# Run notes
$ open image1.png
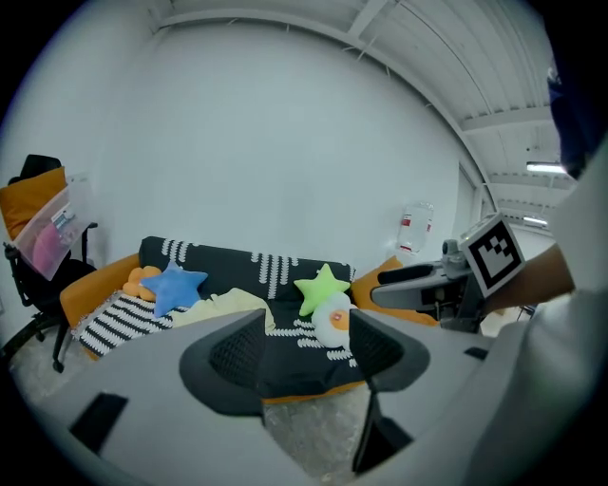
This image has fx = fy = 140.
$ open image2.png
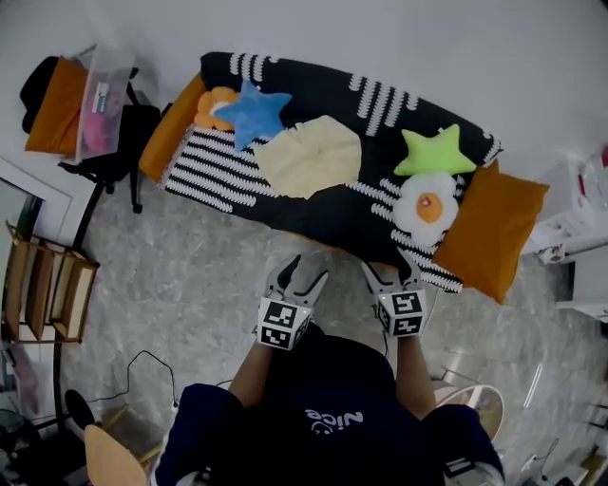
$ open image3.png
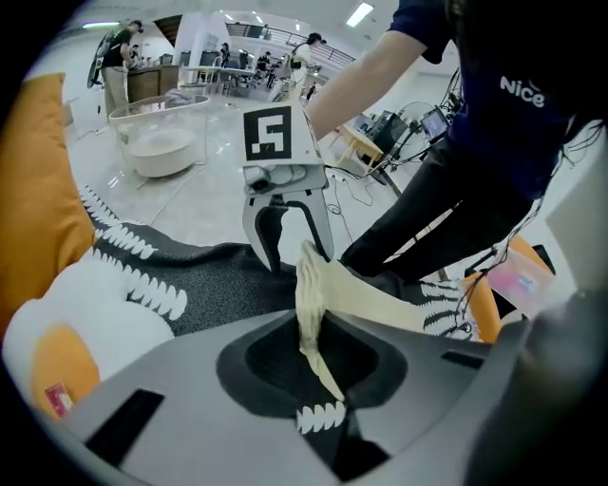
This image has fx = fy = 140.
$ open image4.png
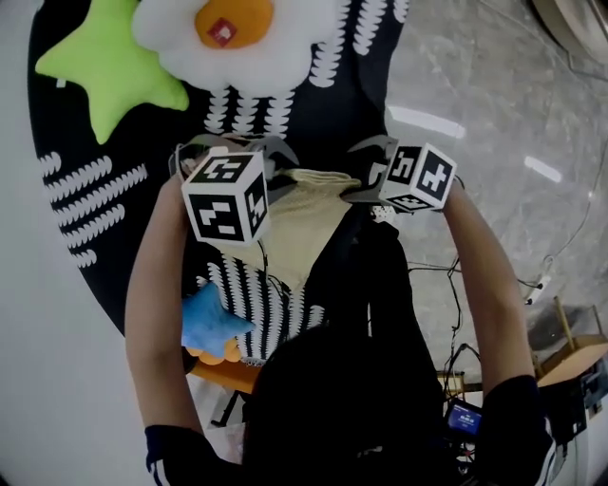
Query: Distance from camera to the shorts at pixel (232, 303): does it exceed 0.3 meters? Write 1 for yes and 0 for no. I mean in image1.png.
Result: 1
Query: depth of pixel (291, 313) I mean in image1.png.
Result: ~0.780 meters
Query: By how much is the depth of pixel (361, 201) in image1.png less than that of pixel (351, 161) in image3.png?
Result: 0.963 meters
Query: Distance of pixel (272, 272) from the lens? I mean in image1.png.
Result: ~0.890 meters
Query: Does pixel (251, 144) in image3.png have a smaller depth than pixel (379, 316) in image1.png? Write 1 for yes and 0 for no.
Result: 0
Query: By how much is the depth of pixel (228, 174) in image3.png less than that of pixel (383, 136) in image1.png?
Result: 0.174 meters
